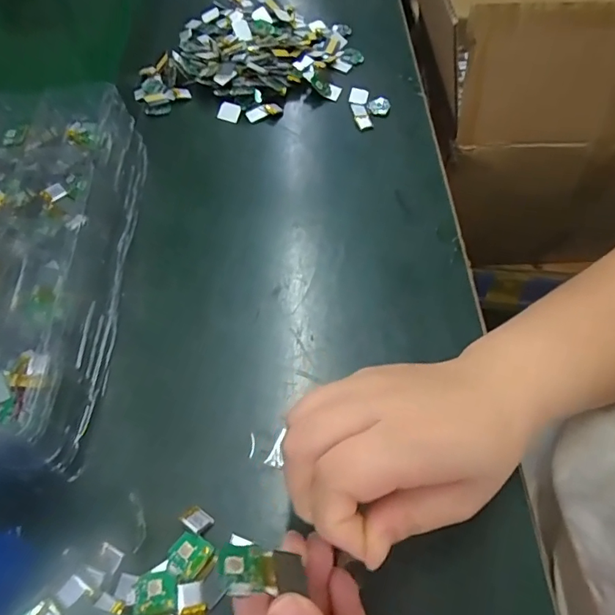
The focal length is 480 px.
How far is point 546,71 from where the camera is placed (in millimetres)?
481

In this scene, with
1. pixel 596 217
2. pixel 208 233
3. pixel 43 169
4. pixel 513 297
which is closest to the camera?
pixel 43 169

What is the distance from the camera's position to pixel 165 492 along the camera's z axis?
0.30 meters

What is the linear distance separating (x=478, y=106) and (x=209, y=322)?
1.209 ft

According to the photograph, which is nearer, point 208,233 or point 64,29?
point 208,233

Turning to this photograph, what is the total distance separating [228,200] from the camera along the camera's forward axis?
448mm

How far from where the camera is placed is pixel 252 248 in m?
0.42

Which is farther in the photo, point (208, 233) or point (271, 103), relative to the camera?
point (271, 103)

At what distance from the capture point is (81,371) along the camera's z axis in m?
0.30

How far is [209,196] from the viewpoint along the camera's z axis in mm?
450

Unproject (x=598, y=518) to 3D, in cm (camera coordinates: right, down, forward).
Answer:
(14.9, 10.8, 24.5)

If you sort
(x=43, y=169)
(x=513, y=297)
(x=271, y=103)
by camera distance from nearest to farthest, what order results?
1. (x=43, y=169)
2. (x=271, y=103)
3. (x=513, y=297)

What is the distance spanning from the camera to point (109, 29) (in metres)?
1.34

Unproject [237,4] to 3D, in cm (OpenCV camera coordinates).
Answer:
(-8.8, -38.3, 60.4)

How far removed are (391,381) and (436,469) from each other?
4.5 cm

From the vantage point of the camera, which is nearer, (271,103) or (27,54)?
(271,103)

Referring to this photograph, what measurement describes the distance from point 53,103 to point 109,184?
0.10 meters

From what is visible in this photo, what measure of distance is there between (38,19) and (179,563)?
60.34 inches

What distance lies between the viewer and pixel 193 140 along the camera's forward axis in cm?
47.7

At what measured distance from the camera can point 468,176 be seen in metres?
0.56

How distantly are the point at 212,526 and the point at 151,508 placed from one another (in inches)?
1.65

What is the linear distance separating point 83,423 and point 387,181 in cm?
32.0

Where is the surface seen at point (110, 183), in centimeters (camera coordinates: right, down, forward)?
(-15.5, -9.8, 37.7)
